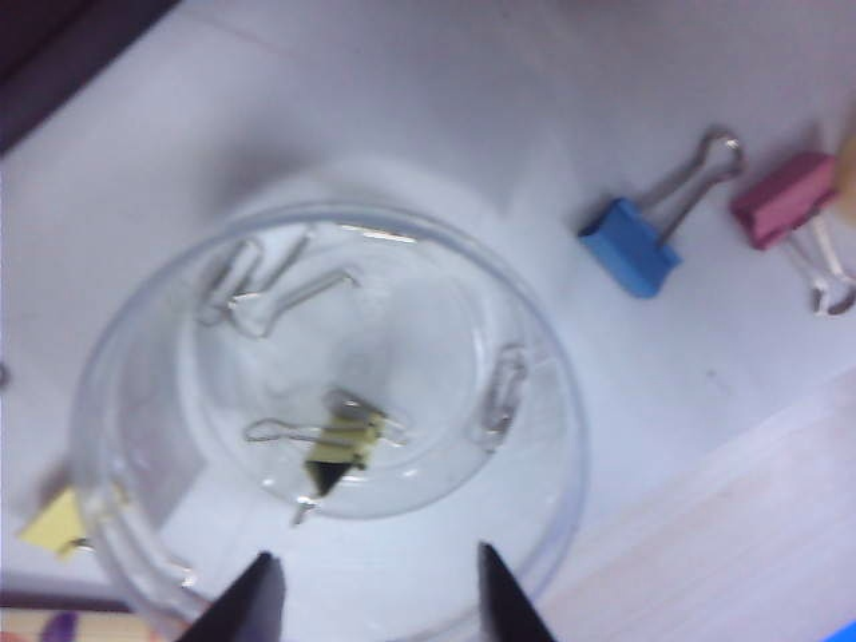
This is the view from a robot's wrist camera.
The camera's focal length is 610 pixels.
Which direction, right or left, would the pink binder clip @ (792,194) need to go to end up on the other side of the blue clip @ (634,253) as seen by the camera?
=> left
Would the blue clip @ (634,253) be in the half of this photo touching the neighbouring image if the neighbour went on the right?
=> yes
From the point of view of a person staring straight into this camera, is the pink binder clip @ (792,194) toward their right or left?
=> left
